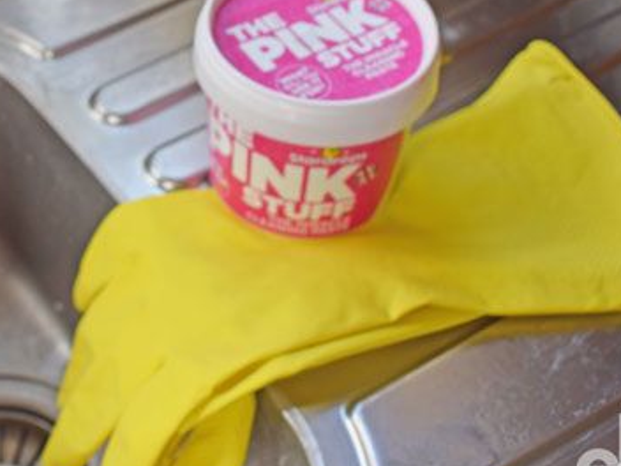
- Give the 3D distance separating the cleaning paste container @ x=313, y=85 and pixel x=604, y=306. Use centimeters.
- 15.2 centimetres.
- does the pink label @ x=318, y=36 sit further than 40 centimetres away from the lens
Write 1 for yes and 0 for no.
- 1
- How far does the cleaning paste container lie from the point of view of this shot? Use centimeters.
- 79.9 centimetres.
